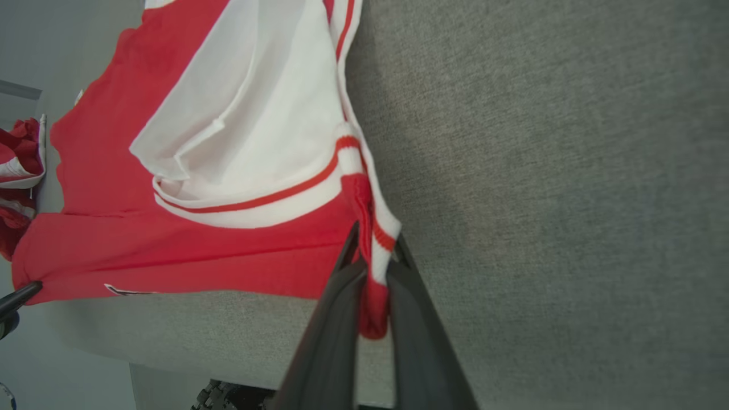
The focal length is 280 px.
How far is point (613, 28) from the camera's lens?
92 millimetres

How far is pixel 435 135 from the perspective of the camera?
0.398ft

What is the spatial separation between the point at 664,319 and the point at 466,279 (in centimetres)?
6.6

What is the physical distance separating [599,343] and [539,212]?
5.2 centimetres

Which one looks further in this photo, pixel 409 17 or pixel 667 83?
pixel 409 17

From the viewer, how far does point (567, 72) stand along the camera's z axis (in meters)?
0.098

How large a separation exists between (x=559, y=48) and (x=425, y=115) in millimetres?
53

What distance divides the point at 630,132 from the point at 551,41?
42 millimetres

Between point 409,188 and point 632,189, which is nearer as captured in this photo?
point 632,189

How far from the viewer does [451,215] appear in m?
0.121

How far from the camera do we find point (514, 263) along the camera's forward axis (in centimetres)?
11.2

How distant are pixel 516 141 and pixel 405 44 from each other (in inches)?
2.54

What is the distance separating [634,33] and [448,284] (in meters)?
0.112

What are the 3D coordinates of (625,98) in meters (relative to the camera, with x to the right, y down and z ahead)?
(0.088, -0.035, 0.092)

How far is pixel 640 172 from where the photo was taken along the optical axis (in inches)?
3.60

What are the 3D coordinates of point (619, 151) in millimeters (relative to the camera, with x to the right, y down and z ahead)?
(87, -18, 94)

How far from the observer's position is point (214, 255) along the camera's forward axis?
0.592ft

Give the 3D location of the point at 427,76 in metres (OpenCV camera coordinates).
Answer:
(0.027, -0.055, 0.121)

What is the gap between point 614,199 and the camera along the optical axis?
0.095 m

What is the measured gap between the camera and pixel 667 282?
9.0 centimetres

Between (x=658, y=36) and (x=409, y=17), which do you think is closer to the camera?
(x=658, y=36)
